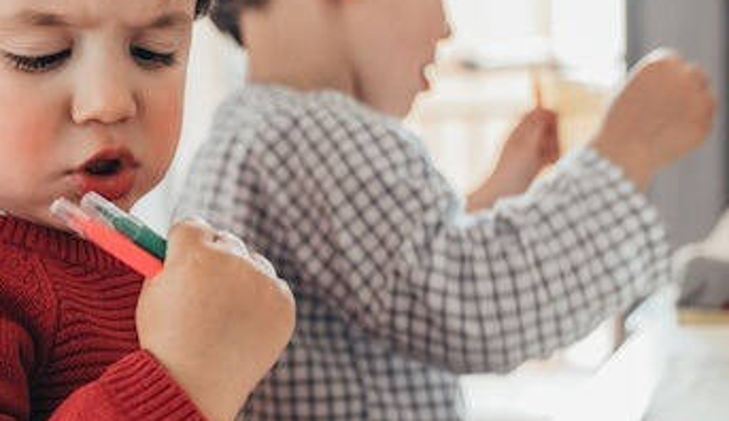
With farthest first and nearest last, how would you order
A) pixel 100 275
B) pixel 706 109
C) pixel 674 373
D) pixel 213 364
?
pixel 706 109
pixel 674 373
pixel 100 275
pixel 213 364

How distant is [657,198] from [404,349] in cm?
185

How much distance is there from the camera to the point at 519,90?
4424mm

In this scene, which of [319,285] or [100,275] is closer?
[100,275]

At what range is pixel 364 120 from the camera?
923mm

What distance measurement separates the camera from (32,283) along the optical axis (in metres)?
0.56

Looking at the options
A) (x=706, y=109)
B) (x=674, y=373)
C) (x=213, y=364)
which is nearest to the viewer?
(x=213, y=364)

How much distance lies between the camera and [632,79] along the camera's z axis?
38.6 inches

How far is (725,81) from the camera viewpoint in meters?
2.33

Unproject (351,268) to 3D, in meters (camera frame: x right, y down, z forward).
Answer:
(-0.01, 0.04, 0.87)

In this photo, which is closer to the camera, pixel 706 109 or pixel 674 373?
pixel 674 373

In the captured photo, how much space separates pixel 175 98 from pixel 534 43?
138 inches

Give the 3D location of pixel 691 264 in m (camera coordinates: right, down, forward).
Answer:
(0.29, 0.05, 1.18)

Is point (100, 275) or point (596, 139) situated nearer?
point (100, 275)

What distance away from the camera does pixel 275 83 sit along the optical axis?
1.00 metres

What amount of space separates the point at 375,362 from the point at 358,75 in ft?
0.76

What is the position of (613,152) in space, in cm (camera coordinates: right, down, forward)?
(18, -4, 95)

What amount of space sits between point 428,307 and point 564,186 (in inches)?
5.4

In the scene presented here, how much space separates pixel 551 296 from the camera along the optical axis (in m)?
0.88

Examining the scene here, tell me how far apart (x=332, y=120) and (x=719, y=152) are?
165 centimetres

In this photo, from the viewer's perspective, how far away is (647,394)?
2.58 feet

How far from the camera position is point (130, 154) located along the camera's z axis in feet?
1.89

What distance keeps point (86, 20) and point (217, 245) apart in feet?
0.38
